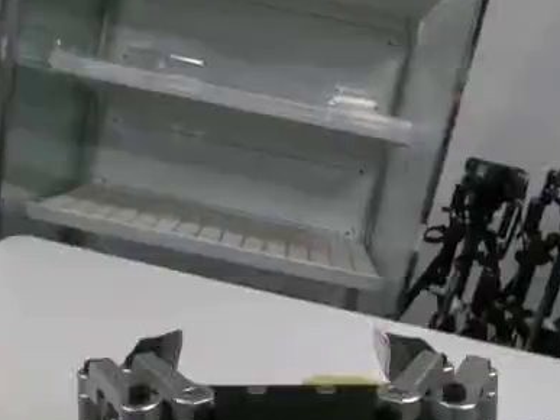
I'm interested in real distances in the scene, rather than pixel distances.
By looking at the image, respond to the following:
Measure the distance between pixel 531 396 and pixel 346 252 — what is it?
29.99 inches

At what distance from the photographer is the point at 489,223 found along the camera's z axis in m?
1.28

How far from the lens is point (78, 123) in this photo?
4.634 feet

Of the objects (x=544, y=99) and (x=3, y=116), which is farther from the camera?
(x=544, y=99)

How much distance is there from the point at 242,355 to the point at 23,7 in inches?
36.94

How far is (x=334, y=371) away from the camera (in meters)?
0.57

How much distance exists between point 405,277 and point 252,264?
14.29 inches

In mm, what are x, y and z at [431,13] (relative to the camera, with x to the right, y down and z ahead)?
(408, -529, 1328)

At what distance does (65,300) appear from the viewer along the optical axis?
1.916 ft

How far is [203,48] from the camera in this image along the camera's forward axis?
4.923 feet

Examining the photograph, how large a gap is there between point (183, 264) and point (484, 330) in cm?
88.6

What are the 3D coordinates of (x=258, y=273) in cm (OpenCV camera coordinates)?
(-7.1, 20.0, 150.7)

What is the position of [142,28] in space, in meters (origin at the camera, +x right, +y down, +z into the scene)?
(-0.433, -0.569, 1.490)

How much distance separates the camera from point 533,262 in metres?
1.30

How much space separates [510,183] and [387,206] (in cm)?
30.5

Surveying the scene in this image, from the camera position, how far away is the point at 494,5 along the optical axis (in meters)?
1.68

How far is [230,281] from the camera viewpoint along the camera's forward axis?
60.16 inches

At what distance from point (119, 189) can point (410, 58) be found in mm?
973

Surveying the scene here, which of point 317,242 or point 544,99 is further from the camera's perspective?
point 544,99

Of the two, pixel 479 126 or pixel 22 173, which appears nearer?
pixel 22 173

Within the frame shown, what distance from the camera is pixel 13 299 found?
55.5cm

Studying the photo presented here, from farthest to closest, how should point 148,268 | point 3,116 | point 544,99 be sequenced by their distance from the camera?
point 544,99 → point 3,116 → point 148,268

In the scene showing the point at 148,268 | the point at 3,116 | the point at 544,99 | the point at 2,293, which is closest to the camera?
the point at 2,293
